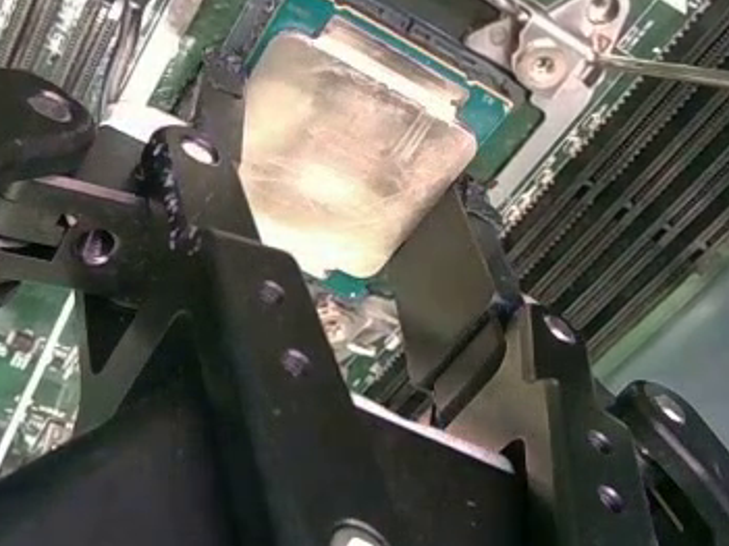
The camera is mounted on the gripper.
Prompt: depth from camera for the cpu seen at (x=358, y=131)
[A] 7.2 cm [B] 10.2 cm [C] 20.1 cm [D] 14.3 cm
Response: D

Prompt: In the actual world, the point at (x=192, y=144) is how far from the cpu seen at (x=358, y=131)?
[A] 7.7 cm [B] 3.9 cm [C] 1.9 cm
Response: B

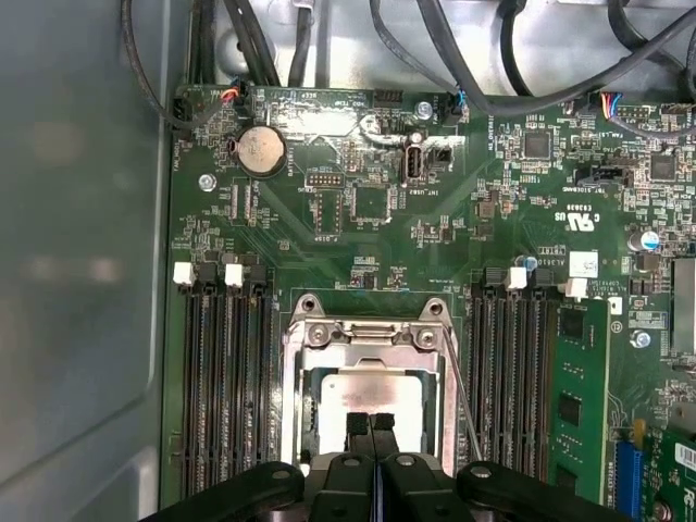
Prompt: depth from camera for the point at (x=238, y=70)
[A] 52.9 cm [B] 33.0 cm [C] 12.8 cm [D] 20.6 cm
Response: D

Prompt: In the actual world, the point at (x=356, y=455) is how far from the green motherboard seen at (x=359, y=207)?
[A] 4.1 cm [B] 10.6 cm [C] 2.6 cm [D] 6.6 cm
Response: B

